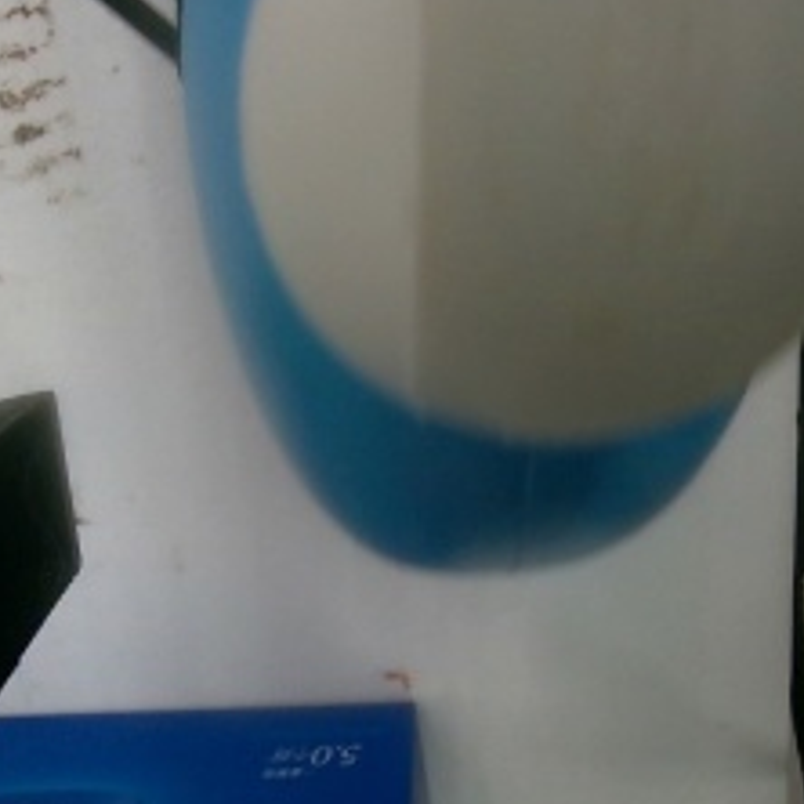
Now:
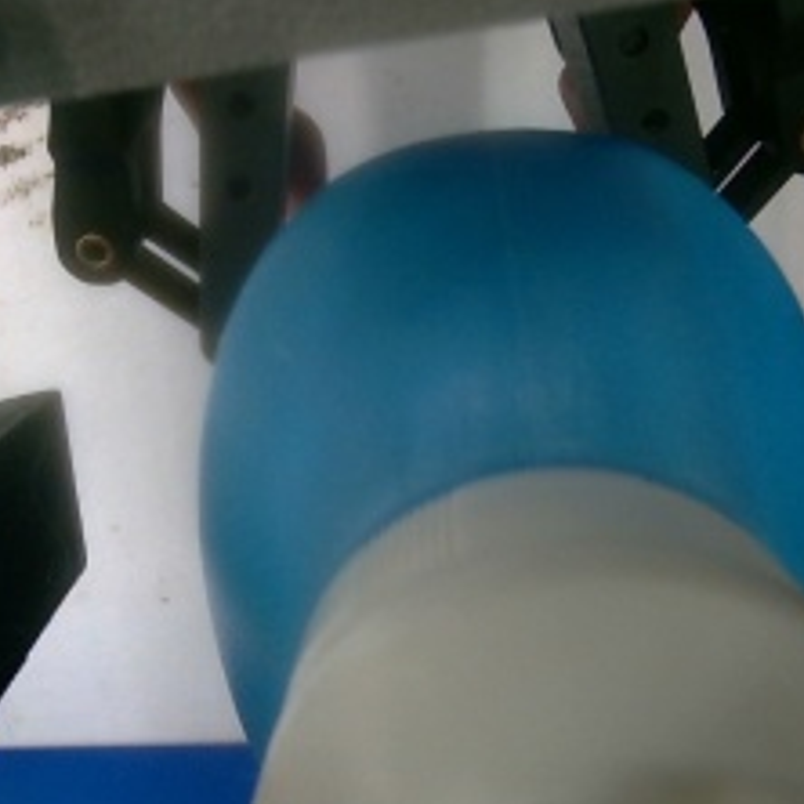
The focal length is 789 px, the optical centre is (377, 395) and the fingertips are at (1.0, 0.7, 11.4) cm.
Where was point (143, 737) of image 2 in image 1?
[158, 703]
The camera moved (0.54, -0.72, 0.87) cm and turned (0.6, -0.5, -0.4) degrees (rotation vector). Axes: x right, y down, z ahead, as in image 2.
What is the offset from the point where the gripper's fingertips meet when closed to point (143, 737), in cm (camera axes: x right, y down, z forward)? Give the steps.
Match in image 1: (158, 703)
Lens distortion: small
With the camera's turn undone = (158, 703) rotated by (-0.6, 0.5, 0.4) degrees = (162, 710)
Parallax in y = 710 - 737 = -27 px
Pixels from centre = 710 - 395 = 315 px
Depth = (focal length × move down - pixels from centre × move ahead) / parallax = (789 × (-0.72) - 315 × 0.87) / (-27) = (-568.08 - 274.05) / (-27) = -842.13 / (-27) = 31.2 cm
Right of the camera = (x - centre x) × depth / focal length = (143 - 377) × 31.2 / 789 = -9.3 cm
Down from the camera = (y - centre y) × depth / focal length = (737 - 395) × 31.2 / 789 = 13.5 cm
From the fingertips = (right, down, depth) - fingertips = (-9.3, 13.5, 31.2) - (1.0, 0.7, 11.4) = (-10.3, 12.8, 19.8) cm
Between the fingers? no
